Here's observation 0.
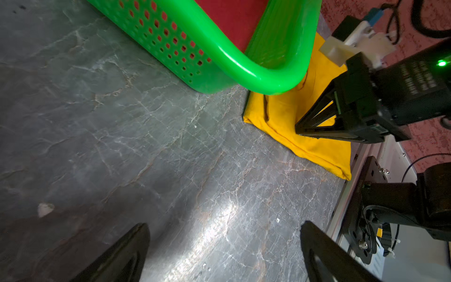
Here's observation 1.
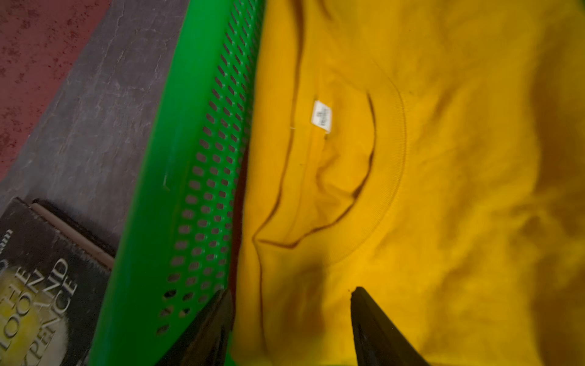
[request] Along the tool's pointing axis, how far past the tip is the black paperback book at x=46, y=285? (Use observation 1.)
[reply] Approximately 2.3 inches.
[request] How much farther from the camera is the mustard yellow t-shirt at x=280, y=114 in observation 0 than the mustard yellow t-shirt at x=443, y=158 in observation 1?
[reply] 4.1 inches.
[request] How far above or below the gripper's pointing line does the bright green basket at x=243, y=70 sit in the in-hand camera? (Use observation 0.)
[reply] Up by 3.1 inches.
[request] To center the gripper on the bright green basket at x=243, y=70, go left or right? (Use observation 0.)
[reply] Right.
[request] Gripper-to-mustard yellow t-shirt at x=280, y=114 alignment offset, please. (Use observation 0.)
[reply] Right by 3.2 inches; up by 0.6 inches.
